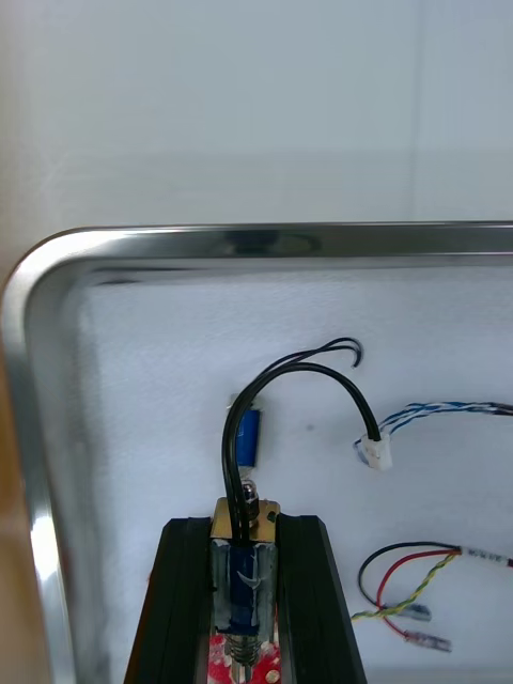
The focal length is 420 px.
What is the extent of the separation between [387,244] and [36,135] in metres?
0.147

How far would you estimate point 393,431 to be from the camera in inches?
7.70

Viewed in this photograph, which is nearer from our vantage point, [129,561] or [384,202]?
[384,202]

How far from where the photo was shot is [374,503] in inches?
8.02

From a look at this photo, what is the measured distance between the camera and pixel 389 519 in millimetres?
206

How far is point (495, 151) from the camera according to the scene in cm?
17.1

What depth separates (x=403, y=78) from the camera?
0.165m

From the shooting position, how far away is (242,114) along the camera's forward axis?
0.554ft

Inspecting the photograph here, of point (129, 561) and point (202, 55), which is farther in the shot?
point (129, 561)

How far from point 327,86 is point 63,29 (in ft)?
0.348

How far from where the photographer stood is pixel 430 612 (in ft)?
0.712

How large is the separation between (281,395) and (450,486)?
0.311 ft

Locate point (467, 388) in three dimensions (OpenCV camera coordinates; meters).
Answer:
(0.101, 0.026, 0.191)

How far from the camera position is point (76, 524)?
194 mm

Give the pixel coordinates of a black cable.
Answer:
[308,367]

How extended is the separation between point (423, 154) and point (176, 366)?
0.452 feet

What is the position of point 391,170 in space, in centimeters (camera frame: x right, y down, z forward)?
(6.0, -6.7, 17.3)
